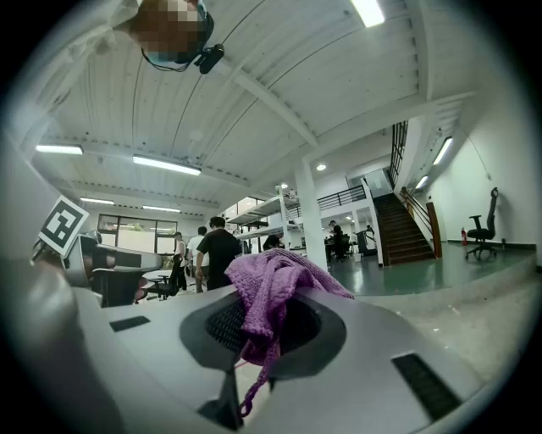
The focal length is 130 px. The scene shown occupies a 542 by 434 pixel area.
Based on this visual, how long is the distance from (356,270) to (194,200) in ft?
17.062

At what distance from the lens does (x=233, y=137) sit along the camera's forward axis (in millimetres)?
1839

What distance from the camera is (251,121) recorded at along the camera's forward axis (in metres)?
1.583

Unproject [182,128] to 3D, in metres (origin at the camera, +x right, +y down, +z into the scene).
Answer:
(-1.287, -1.345, 1.453)

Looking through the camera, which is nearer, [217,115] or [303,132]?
[217,115]

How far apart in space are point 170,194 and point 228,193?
71.90 inches

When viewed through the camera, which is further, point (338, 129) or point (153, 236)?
point (153, 236)

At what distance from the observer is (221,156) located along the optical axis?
2237 mm

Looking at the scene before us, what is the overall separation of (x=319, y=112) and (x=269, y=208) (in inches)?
69.43

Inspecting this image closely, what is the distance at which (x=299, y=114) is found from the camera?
148.8cm

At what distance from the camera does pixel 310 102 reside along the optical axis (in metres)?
1.311

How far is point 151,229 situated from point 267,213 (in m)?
5.184

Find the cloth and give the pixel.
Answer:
(276, 293)

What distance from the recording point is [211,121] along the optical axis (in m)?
1.472

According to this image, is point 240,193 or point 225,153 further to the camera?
point 240,193

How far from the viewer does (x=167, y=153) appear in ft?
5.952

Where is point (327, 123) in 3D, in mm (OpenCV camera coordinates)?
(919, -1499, 1632)

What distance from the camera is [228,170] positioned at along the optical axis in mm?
2718
